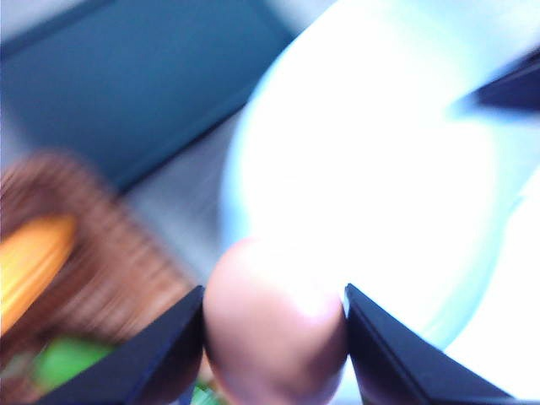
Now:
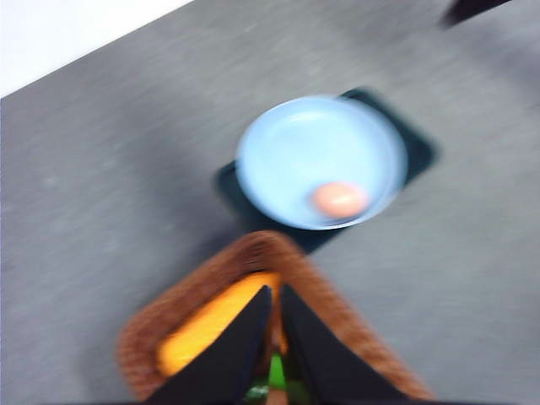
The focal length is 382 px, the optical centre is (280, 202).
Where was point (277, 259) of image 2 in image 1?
[60, 202]
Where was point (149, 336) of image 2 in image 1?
out of view
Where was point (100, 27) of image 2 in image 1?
out of view
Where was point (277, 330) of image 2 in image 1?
on the gripper
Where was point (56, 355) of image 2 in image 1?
out of view
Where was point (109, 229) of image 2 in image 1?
out of view
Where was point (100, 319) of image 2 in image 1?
out of view
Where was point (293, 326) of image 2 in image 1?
on the gripper
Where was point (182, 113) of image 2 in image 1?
out of view
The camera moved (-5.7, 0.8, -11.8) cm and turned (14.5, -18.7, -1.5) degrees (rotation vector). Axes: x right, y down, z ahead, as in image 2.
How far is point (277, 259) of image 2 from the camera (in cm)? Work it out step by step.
Match in image 1: (60, 202)
Lens distortion: small
Without the rotation = (60, 202) rotated by (-14.5, 18.7, 1.5) degrees = (200, 292)
Shift in x = 200 - 277 = -77 px
Pixels from centre = 200 - 280 = -80 px
Depth = (focal length × move right - pixels from centre × move ahead) / shift = (382 × (-5.7) - (-80) × (-11.8)) / (-77) = (-2177.4 - 944) / (-77) = -3121.4 / (-77) = 40.5 cm
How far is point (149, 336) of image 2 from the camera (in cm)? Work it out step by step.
Match in image 1: out of view, so can't triangulate
Estimated depth ≈ 37.8 cm
